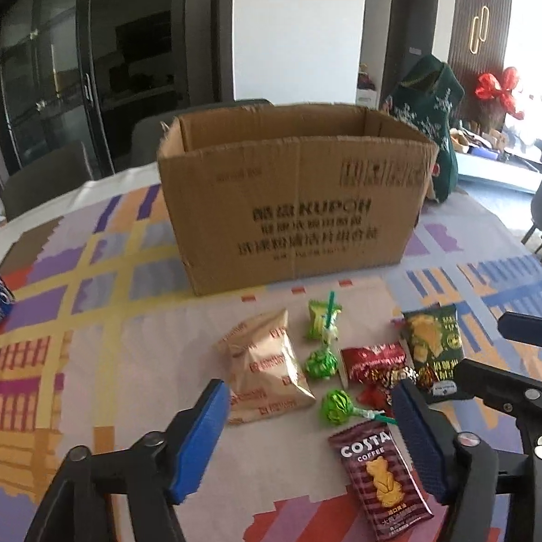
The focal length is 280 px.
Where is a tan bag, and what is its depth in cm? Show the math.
Location: (263, 365)
Endpoints: (226, 377), (296, 357)
Span in the image = √((296 - 226)² + (377 - 357)²) = 73 px
Actual span ≈ 5.4 cm
Distance = focal length × actual span / span in the image = 280 × 5.4 / 73 = 20.7 cm
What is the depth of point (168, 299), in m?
0.27
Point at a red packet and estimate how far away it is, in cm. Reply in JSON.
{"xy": [374, 361], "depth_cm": 21.5}
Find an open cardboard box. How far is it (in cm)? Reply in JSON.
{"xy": [295, 217], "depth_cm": 22.6}
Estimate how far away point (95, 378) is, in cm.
20.4
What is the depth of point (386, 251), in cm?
29.0
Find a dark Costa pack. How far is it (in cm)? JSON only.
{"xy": [383, 481], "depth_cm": 16.4}
